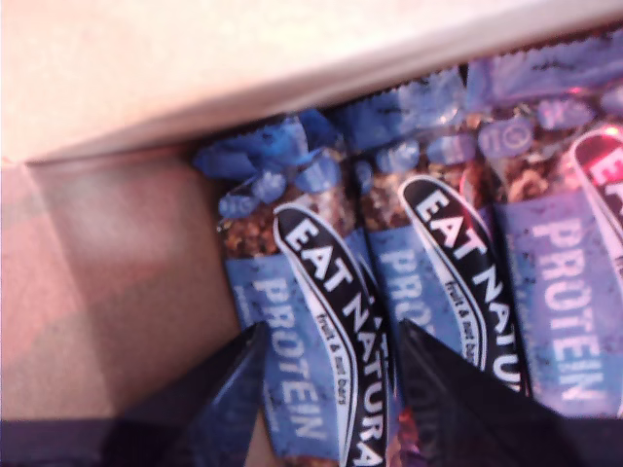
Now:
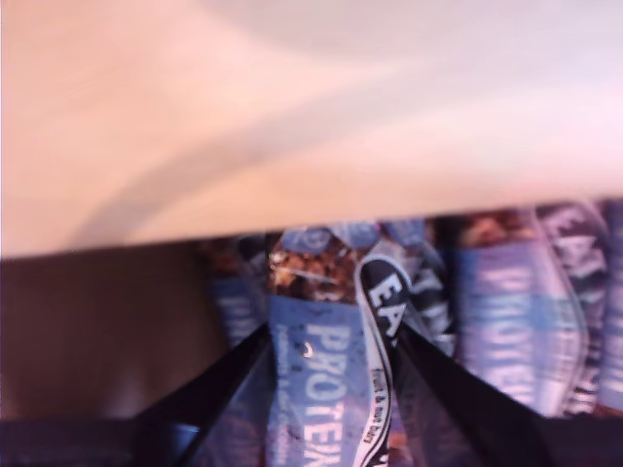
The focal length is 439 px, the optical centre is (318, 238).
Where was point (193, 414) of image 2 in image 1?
on the gripper
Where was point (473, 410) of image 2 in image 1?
on the gripper
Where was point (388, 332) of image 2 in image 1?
moved
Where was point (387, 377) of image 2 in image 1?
moved
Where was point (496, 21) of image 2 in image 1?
out of view
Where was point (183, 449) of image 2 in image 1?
on the gripper
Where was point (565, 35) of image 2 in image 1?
out of view
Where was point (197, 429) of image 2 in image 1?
on the gripper
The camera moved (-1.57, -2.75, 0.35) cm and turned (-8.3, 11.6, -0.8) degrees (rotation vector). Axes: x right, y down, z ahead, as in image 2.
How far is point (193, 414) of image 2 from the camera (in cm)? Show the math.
Match in image 1: it moves with the camera, so can't triangulate
Depth ≈ 8.1 cm
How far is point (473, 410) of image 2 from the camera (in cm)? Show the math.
Match in image 1: it moves with the camera, so can't triangulate
Depth ≈ 8.1 cm
